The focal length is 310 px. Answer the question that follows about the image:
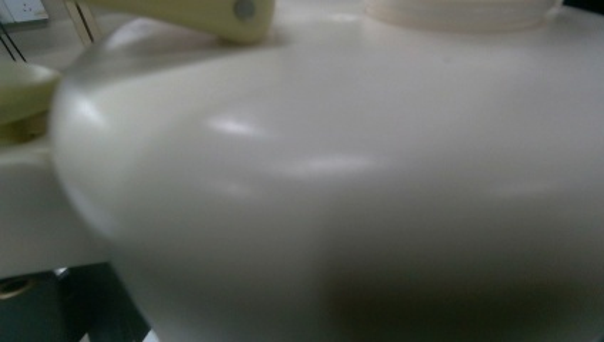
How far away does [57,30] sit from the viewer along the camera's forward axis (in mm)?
1011

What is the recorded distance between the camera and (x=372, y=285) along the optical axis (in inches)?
1.65

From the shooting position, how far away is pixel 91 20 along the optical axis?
1.070 meters

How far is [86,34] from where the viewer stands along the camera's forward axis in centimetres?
107.0

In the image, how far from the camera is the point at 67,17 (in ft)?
3.343

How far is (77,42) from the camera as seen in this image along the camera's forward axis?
1.060m

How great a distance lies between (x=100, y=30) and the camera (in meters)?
1.098
